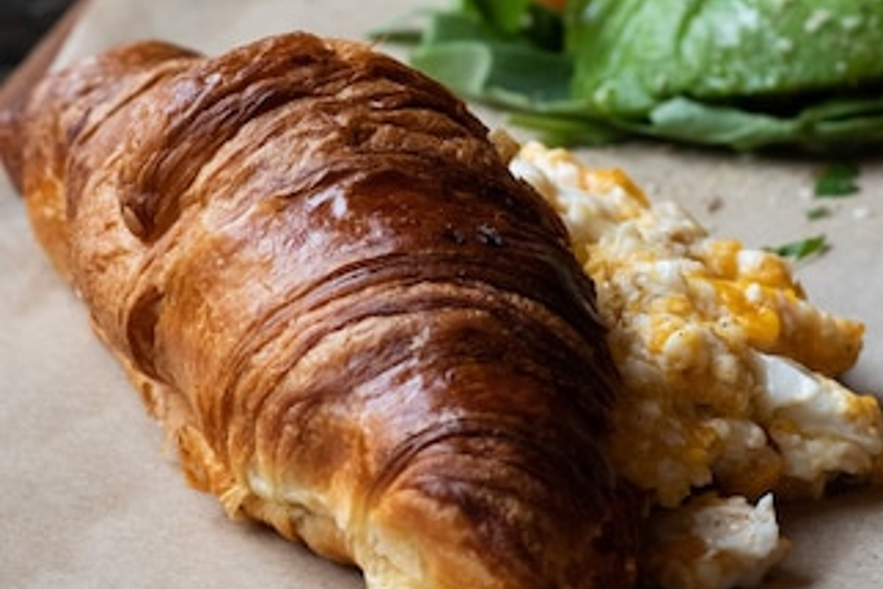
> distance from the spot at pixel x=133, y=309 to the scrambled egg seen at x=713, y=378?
9.6 cm
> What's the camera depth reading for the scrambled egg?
63.2 cm
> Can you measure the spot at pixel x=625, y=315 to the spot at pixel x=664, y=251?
2.3 cm
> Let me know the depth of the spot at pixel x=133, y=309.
64.4 cm
